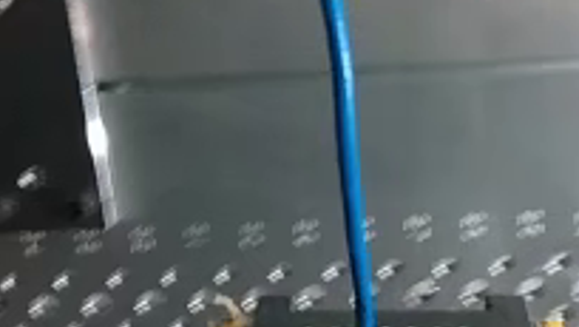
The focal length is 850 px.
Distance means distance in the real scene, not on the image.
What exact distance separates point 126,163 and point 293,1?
0.270 feet

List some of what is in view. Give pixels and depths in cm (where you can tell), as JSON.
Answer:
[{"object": "blue cable", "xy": [336, 81]}, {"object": "dark plate", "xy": [4, 81], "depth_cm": 30.8}, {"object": "smooth metal strip", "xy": [506, 135], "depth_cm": 28.8}]

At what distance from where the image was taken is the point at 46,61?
0.996 ft

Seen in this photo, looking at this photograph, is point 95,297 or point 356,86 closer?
point 356,86

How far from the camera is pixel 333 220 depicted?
303mm

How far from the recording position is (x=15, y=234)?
1.057ft

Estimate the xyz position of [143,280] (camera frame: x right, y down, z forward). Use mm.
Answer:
(-53, 43, 319)

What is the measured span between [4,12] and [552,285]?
210 millimetres

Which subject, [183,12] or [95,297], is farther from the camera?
[95,297]

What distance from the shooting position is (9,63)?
1.005ft

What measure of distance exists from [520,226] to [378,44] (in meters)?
0.080

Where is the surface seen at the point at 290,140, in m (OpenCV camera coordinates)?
(0.001, -0.008, 0.300)

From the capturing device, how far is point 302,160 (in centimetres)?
30.1

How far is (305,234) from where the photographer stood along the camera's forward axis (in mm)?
306

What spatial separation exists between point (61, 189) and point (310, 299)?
0.096 metres

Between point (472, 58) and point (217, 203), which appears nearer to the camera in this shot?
point (472, 58)

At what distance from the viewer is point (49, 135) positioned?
309mm

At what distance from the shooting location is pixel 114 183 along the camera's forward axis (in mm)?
313
